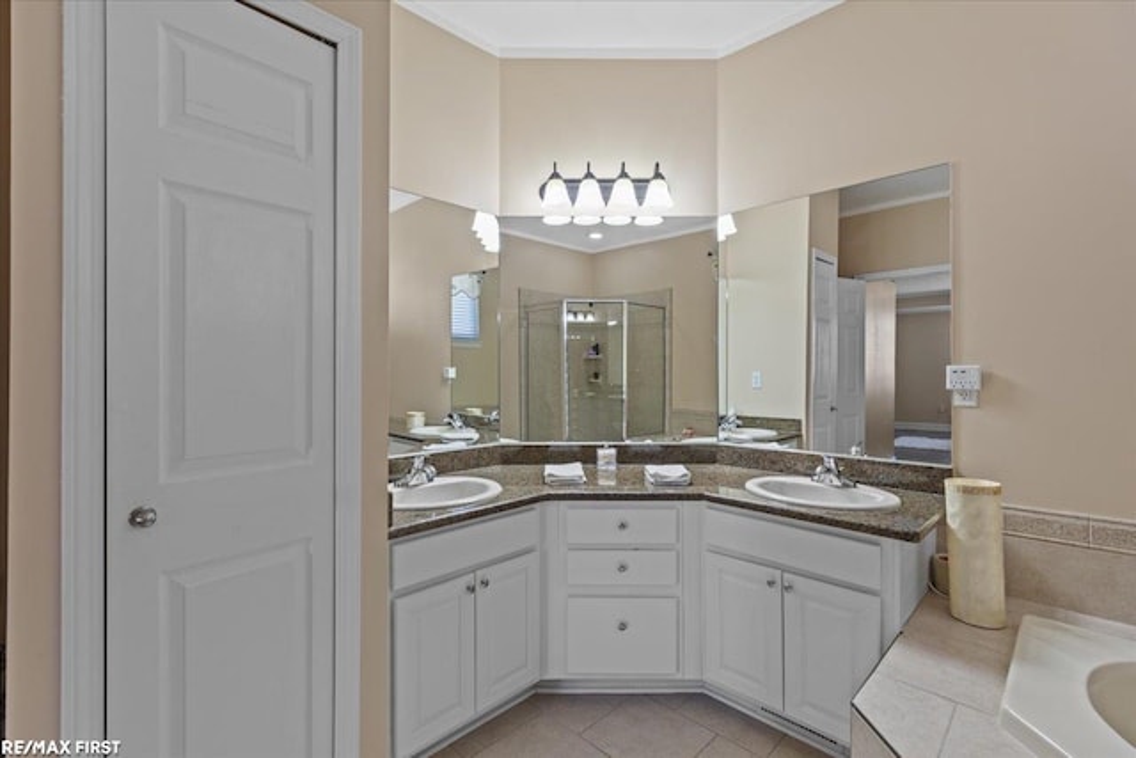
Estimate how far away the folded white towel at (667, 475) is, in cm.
210.5
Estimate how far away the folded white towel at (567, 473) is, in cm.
219.5
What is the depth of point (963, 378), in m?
1.837
